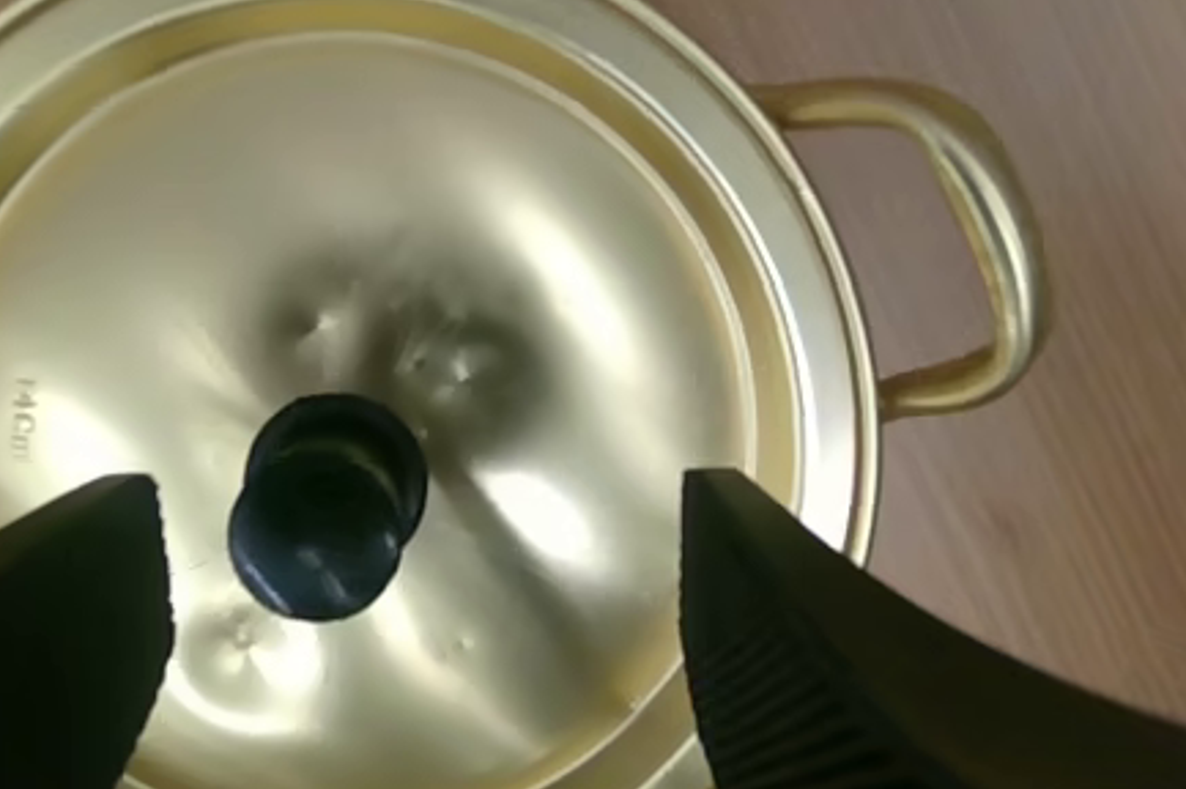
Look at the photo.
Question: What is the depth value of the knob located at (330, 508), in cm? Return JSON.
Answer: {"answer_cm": 14.0}

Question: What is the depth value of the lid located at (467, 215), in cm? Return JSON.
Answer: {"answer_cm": 16.5}

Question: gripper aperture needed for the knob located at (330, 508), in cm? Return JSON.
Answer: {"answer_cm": 2.4}

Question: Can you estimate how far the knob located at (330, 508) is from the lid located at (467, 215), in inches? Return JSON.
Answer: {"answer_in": 1.9}

